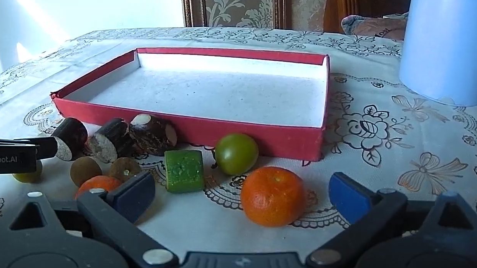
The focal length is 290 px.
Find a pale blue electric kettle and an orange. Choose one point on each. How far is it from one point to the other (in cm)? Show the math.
Pale blue electric kettle: pixel (452, 55), depth ≈ 29.6 cm
Orange: pixel (272, 198), depth ≈ 16.9 cm
Offset across the image ≈ 28.4 cm
Depth offset = 29.6 − 16.9 = 12.7 cm
Distance = √(offset across the image² + depth offset²) = √(28.4² + 12.7²) = 31.1 cm
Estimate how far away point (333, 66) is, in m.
0.43
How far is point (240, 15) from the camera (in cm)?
107.6
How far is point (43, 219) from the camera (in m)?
0.06
